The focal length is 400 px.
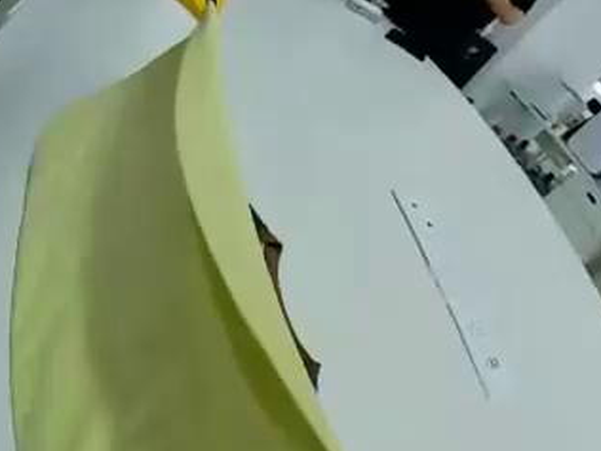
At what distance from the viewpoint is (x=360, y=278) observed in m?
0.384

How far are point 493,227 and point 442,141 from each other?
8.78 inches

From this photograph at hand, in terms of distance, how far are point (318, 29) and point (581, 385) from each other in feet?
3.001

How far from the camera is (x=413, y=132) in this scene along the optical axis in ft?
2.335

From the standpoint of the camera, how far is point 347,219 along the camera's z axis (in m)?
0.437

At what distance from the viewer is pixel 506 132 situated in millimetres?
2734

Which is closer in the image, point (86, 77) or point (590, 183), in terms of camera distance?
point (86, 77)

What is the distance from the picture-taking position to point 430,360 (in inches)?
13.94

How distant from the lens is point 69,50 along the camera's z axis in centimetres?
43.8

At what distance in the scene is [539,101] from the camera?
221.7 cm

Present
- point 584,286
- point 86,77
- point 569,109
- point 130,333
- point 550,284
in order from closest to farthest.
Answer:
1. point 130,333
2. point 86,77
3. point 550,284
4. point 584,286
5. point 569,109

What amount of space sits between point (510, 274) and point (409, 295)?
0.250 metres

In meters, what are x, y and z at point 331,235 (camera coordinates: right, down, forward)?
(0.032, 0.010, 0.407)

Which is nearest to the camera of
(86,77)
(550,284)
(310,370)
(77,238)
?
(77,238)

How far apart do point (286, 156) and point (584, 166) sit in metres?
2.218

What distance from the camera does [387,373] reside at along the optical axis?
0.320 m

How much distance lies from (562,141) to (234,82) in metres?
2.232

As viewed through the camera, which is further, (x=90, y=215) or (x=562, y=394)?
(x=562, y=394)

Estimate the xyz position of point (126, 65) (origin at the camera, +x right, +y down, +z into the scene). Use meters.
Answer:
(-0.225, -0.217, 0.460)

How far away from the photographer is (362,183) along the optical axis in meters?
0.502

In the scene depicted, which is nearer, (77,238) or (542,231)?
(77,238)

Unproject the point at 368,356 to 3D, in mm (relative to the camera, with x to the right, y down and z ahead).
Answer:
(57, 110, 323)

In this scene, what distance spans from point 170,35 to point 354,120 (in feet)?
1.067
